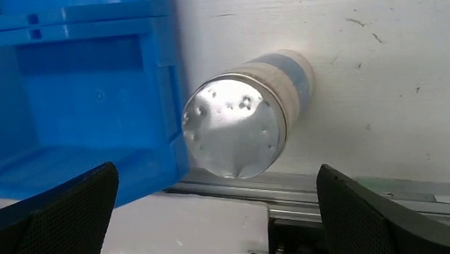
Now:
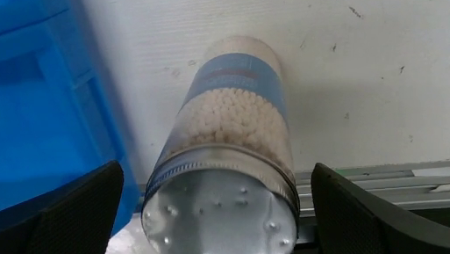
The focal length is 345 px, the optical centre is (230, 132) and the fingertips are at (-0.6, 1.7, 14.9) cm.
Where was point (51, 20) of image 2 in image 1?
[155, 18]
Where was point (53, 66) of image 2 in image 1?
[149, 49]
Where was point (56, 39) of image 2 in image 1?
[156, 30]
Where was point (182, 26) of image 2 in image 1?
[242, 39]
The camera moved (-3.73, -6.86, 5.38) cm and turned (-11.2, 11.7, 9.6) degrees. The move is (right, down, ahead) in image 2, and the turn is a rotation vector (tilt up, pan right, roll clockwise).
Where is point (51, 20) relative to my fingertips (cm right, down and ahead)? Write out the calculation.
In image 1: (155, 18)
Lens distortion: small
Corrected for the turn = (155, 18) rotated by (11.2, -11.7, -9.6) degrees = (38, -52)
Disparity in y = -52 − 20 = -72 px
Pixels from centre = -52 − 132 = -184 px
Depth = (focal length × move down − pixels from centre × move ahead) ÷ disparity = (345 × (-6.86) − (-184) × 5.38) ÷ (-72) = (-2366.7 − (-989.92)) ÷ (-72) = -1376.78 ÷ (-72) = 19.1 cm
Right of the camera ≈ -10.0 cm
Down from the camera ≈ -6.3 cm
Offset = (right, down, depth) − fingertips = (-10.0, -6.3, 19.1) − (-0.6, 1.7, 14.9) = (-9.4, -8.0, 4.2) cm
If I closed now, would that point be between the fingertips? no
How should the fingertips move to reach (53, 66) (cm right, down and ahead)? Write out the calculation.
In image 1: (149, 49)
Lens distortion: small
Corrected for the turn = (149, 49) rotated by (11.2, -11.7, -9.6) degrees = (40, -13)
Disparity in y = -13 − 66 = -79 px
Pixels from centre = -13 − 132 = -145 px
Depth = (focal length × move down − pixels from centre × move ahead) ÷ disparity = (345 × (-6.86) − (-145) × 5.38) ÷ (-79) = (-2366.7 − (-780.1)) ÷ (-79) = -1586.6 ÷ (-79) = 20.1 cm
Right of the camera ≈ -10.5 cm
Down from the camera ≈ -3.9 cm
Offset = (right, down, depth) − fingertips = (-10.5, -3.9, 20.1) − (-0.6, 1.7, 14.9) = (-9.9, -5.6, 5.2) cm
If I closed now, would that point be between the fingertips? no
